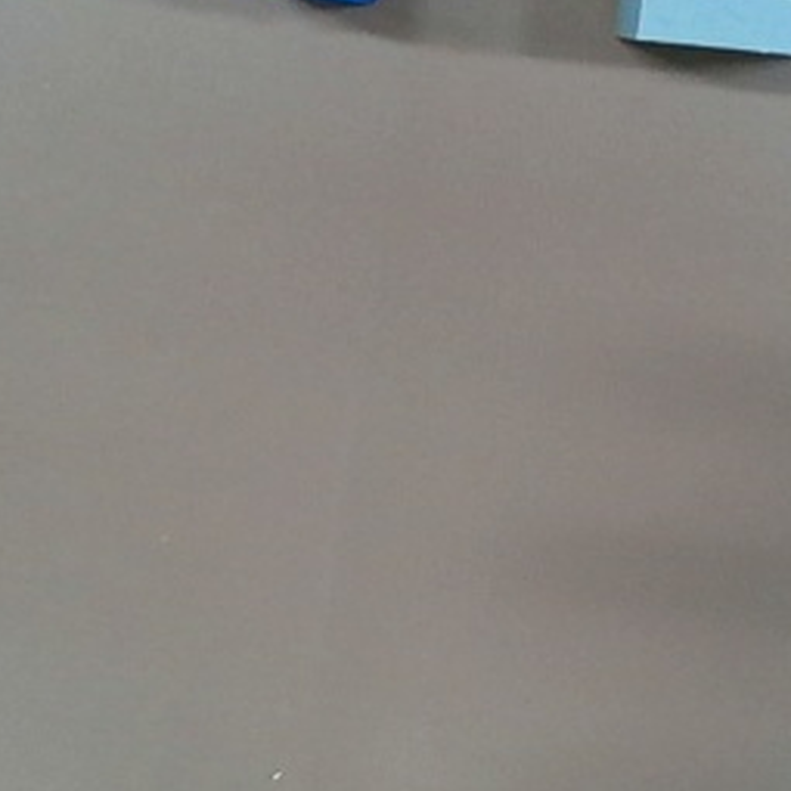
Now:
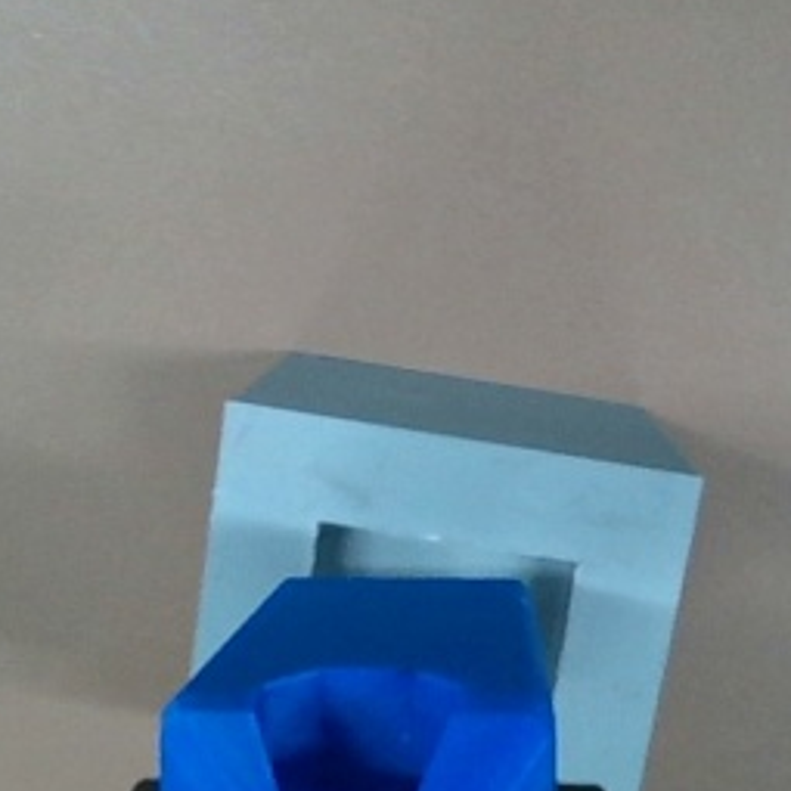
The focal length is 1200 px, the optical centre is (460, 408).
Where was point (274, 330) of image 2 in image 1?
out of view
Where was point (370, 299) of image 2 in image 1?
out of view
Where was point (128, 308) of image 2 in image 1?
out of view
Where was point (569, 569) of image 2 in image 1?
out of view
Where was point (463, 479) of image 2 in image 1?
out of view
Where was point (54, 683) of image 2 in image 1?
[504, 40]
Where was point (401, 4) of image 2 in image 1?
out of view
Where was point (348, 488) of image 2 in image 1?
out of view
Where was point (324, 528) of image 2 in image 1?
out of view
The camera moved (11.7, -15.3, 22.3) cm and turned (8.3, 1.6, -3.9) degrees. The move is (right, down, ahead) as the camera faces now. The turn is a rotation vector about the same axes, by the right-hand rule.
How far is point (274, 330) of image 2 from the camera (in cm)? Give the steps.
Same point in image 1: out of view, so can't triangulate
Estimated depth ~ 29.3 cm
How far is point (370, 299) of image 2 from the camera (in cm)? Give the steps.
Same point in image 1: out of view, so can't triangulate
Estimated depth ~ 29.2 cm
